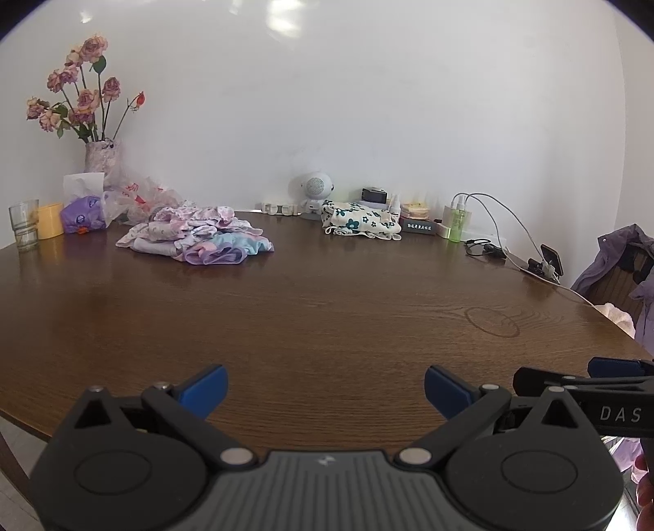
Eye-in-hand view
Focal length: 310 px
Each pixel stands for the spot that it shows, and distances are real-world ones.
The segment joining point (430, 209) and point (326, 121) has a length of 398 millimetres.
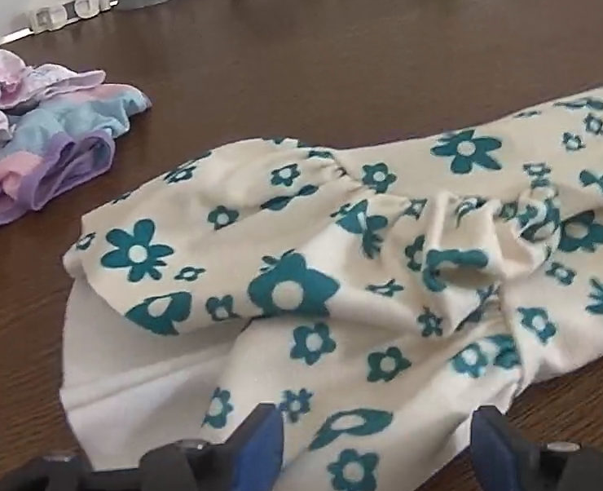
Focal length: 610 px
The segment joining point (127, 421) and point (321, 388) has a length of 70 millimetres.
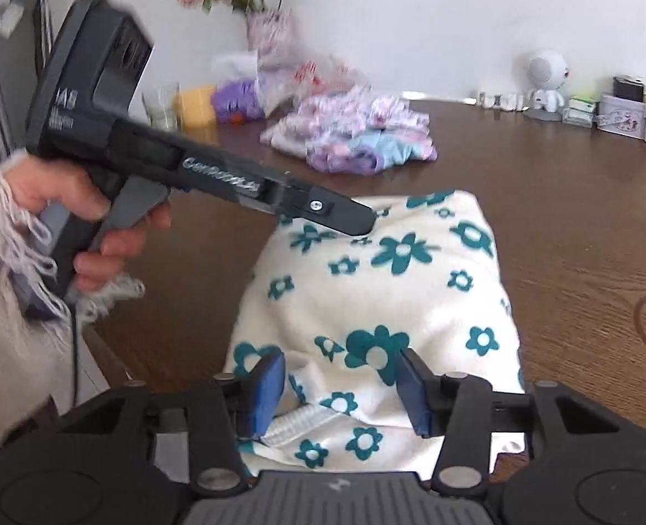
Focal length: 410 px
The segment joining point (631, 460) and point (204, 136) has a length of 813 millimetres.
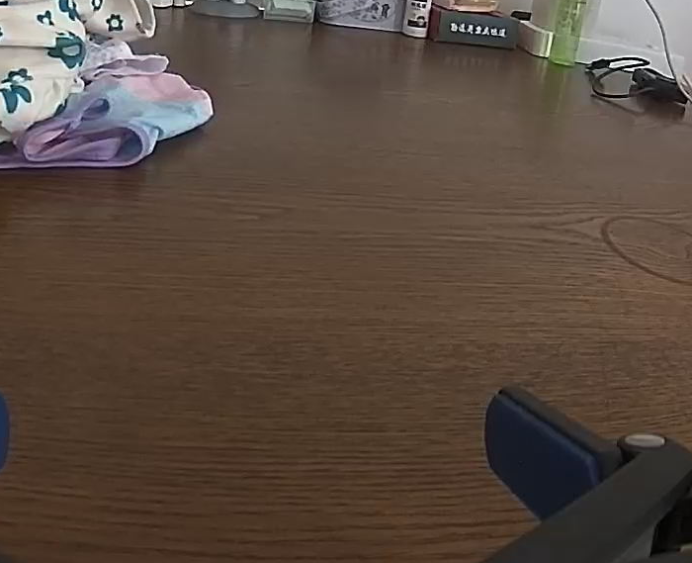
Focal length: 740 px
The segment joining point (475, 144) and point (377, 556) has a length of 344 millimetres.
